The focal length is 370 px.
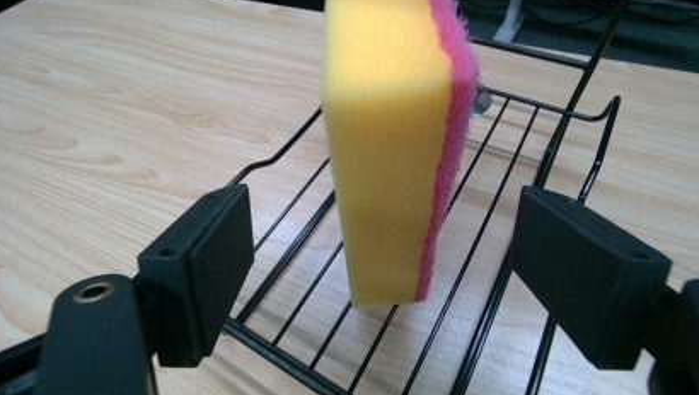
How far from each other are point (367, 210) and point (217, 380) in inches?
5.25

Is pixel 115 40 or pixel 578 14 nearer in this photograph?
pixel 115 40

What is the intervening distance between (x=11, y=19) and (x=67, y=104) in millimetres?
229

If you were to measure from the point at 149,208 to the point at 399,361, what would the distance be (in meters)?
0.183

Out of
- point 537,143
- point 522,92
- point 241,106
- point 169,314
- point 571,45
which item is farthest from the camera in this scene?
point 571,45

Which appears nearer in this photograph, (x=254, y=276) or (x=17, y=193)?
(x=254, y=276)

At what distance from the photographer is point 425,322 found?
18.2cm

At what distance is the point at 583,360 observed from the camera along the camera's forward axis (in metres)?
0.165

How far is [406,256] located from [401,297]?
0.034 meters

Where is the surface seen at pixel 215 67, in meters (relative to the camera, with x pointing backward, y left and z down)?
(-0.337, 0.122, -0.119)

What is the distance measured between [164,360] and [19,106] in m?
0.381

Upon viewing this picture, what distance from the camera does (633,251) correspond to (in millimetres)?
67

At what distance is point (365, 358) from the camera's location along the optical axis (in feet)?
0.567

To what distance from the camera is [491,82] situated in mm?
287

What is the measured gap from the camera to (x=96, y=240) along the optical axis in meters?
0.231

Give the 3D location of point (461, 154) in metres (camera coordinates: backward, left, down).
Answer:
(-0.083, -0.025, -0.010)

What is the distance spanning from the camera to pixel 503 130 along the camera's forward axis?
256 millimetres

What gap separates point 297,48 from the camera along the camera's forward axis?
343 millimetres

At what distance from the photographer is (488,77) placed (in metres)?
0.291

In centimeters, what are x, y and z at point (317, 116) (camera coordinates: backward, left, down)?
(-25.3, 2.1, -5.5)

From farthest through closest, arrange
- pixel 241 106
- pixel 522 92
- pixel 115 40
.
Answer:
pixel 115 40
pixel 241 106
pixel 522 92

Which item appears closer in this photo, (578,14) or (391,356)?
(391,356)

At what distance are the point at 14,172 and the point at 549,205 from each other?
353mm
